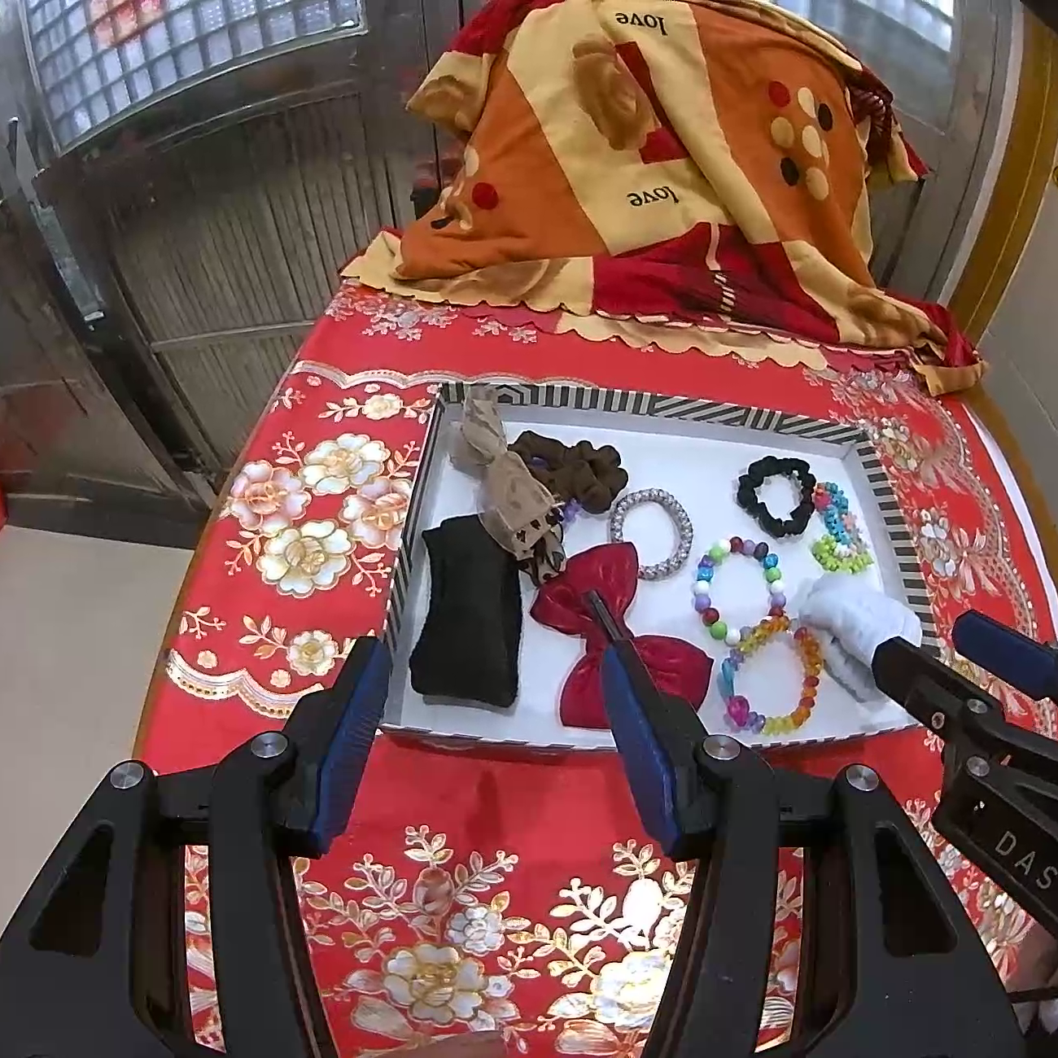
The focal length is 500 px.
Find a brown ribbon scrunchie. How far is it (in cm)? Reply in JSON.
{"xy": [581, 472], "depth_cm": 29.9}
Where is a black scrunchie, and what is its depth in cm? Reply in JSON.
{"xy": [793, 468], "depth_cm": 31.7}
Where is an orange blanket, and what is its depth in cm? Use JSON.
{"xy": [671, 163], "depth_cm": 40.6}
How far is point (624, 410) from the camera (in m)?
0.335
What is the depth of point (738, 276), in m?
0.443
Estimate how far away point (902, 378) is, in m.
0.402
